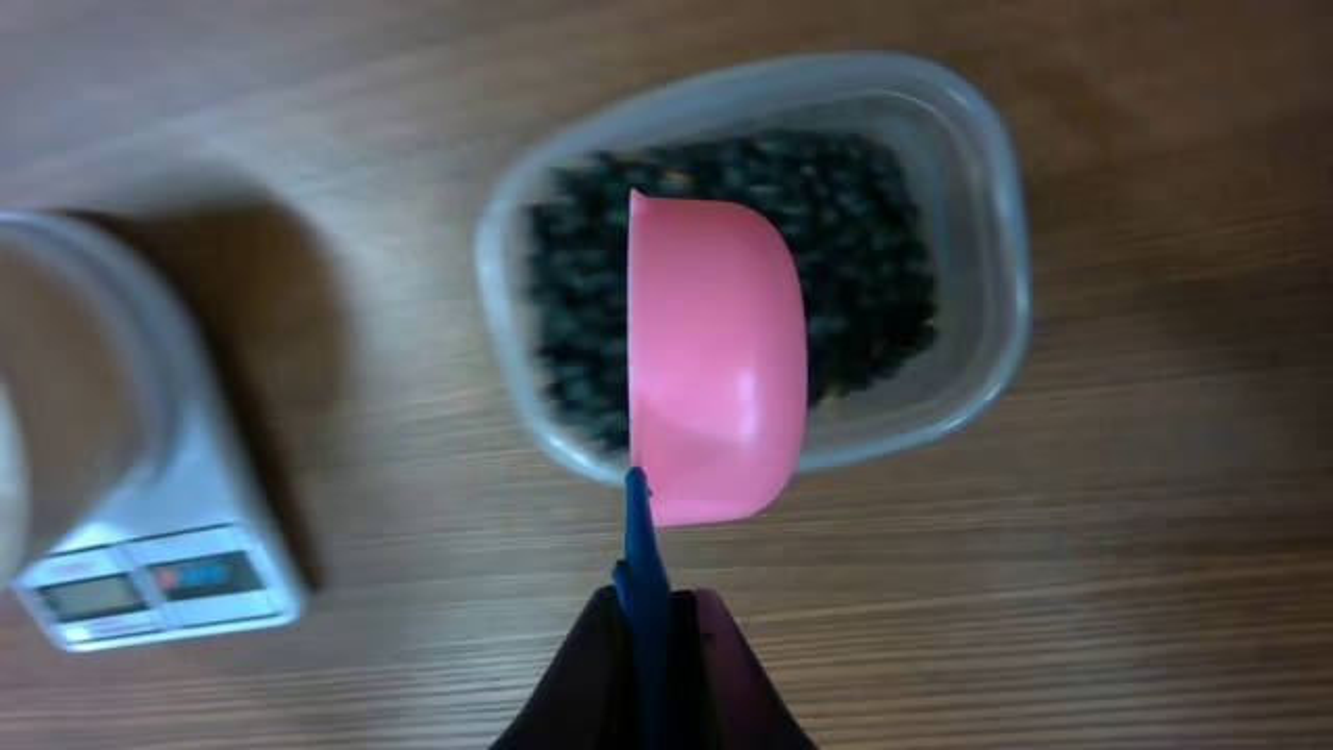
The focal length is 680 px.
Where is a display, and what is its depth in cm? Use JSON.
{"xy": [98, 596], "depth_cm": 34.7}
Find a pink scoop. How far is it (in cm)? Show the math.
Position in the image: (715, 288)
Opposite edges: (717, 203), (717, 519)
Size in pixels = 519 − 203 = 316 px
Real size ≈ 7.5 cm
Depth = focal length × real size ÷ size in pixels = 680 × 7.5 ÷ 316 = 16.1 cm
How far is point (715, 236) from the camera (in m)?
0.158
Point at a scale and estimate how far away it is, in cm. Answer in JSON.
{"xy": [169, 569], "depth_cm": 33.5}
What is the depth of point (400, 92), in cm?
28.0
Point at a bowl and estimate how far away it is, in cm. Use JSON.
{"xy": [890, 96], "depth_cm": 19.1}
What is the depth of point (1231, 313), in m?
0.252
